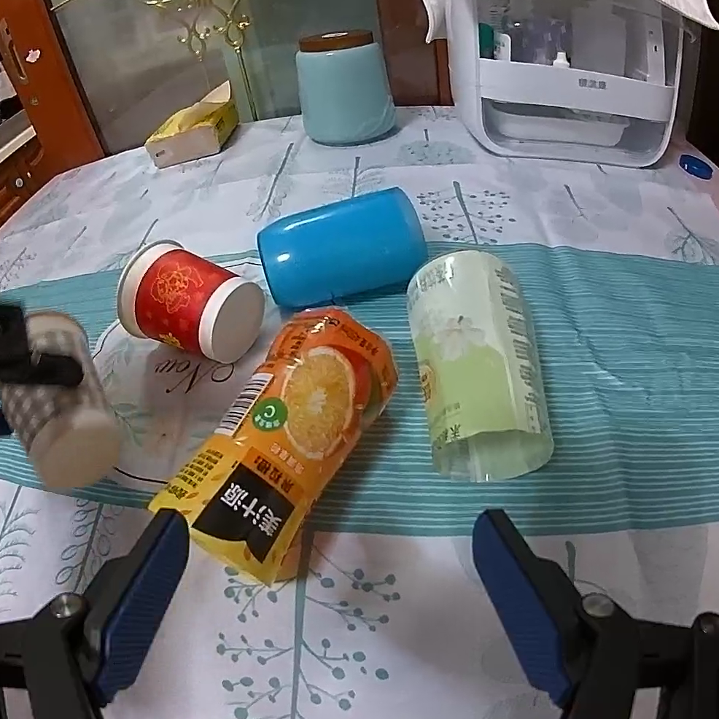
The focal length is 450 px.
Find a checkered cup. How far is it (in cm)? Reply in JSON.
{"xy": [67, 430], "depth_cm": 18.7}
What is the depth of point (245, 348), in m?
0.28
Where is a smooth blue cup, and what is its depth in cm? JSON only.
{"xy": [367, 242], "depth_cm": 26.4}
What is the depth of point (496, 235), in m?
0.33
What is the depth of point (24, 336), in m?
0.15
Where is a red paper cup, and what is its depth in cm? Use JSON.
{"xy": [176, 298], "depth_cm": 24.9}
